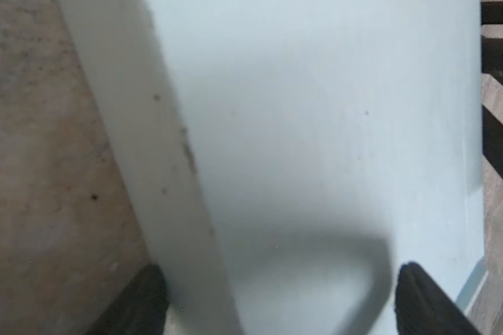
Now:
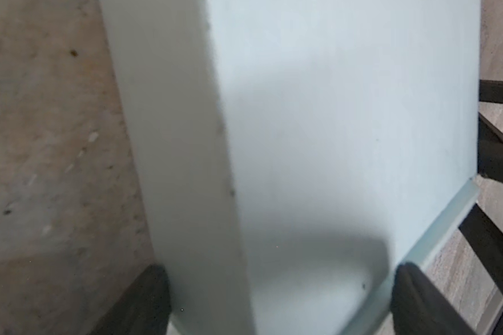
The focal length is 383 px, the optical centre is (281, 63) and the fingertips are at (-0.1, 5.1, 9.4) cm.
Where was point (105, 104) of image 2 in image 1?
[124, 235]
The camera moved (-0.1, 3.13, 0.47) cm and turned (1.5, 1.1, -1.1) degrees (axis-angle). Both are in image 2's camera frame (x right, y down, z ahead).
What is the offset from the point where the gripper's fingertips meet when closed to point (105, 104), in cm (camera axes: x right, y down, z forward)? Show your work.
Match in image 1: (124, 235)
Lens distortion: small
Without the rotation = (124, 235) rotated by (-1.5, -1.1, 1.1) degrees = (110, 245)
Parallax in y = 245 − 104 = 141 px
Pixels from centre = 245 − 63 = 182 px
Depth = (focal length × move down − pixels from centre × move ahead) / parallax = (383 × 3.13 − 182 × 0.47) / 141 = (1198.79 − 85.54) / 141 = 1113.25 / 141 = 7.9 cm
Right of the camera = (x − centre x) × depth / focal length = (105 − 281) × 7.9 / 383 = -3.6 cm
Down from the camera = (y − centre y) × depth / focal length = (104 − 63) × 7.9 / 383 = 0.8 cm
From the fingertips = (right, down, depth) − fingertips = (-3.6, 0.8, 7.9) − (-0.1, 5.1, 9.4) = (-3.5, -4.3, -1.5) cm
Between the fingers? no
